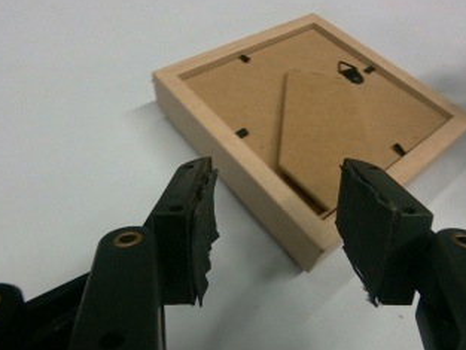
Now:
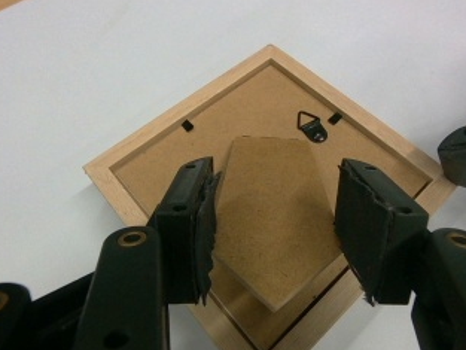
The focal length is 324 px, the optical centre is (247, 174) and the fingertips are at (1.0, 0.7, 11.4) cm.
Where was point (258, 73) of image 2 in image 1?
[303, 32]
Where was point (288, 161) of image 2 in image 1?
[333, 98]
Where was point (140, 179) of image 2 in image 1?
[204, 89]
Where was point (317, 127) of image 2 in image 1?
[355, 73]
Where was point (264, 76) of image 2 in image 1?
[308, 35]
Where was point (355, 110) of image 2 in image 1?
[386, 64]
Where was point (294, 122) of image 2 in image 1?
[335, 68]
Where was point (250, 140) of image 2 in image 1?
[301, 75]
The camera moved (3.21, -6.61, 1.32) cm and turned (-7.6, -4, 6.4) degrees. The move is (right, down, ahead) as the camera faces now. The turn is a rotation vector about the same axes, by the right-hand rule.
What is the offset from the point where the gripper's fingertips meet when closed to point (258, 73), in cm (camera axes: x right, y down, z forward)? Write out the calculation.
In image 1: (303, 32)
Lens distortion: small
With the camera's turn undone = (303, 32) rotated by (7.6, 4, -6.4) degrees = (311, -32)
Shift in y = -32 - 73 = -105 px
Pixels from centre = -32 - 174 = -206 px
Depth = (focal length * move down - pixels from centre * move ahead) / shift = (324 * (-6.61) - (-206) * 1.32) / (-105) = (-2141.64 - (-271.92)) / (-105) = -1869.72 / (-105) = 17.8 cm
Right of the camera = (x - centre x) * depth / focal length = (258 - 247) * 17.8 / 324 = 0.6 cm
Down from the camera = (y - centre y) * depth / focal length = (73 - 174) * 17.8 / 324 = -5.5 cm
From the fingertips = (right, down, depth) - fingertips = (0.6, -5.5, 17.8) - (1.0, 0.7, 11.4) = (-0.4, -6.2, 6.4) cm
Would the fingertips close on that exact spot? no
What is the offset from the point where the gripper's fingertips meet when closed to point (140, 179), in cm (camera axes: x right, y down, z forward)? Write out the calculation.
In image 1: (204, 89)
Lens distortion: small
With the camera's turn undone = (204, 89) rotated by (7.6, 4, -6.4) degrees = (213, 46)
Shift in y = 46 - 179 = -133 px
Pixels from centre = 46 - 174 = -128 px
Depth = (focal length * move down - pixels from centre * move ahead) / shift = (324 * (-6.61) - (-128) * 1.32) / (-133) = (-2141.64 - (-168.96)) / (-133) = -1972.68 / (-133) = 14.8 cm
Right of the camera = (x - centre x) * depth / focal length = (140 - 247) * 14.8 / 324 = -4.9 cm
Down from the camera = (y - centre y) * depth / focal length = (179 - 174) * 14.8 / 324 = 0.2 cm
From the fingertips = (right, down, depth) - fingertips = (-4.9, 0.2, 14.8) - (1.0, 0.7, 11.4) = (-5.9, -0.5, 3.4) cm
Would the fingertips close on that exact spot? no
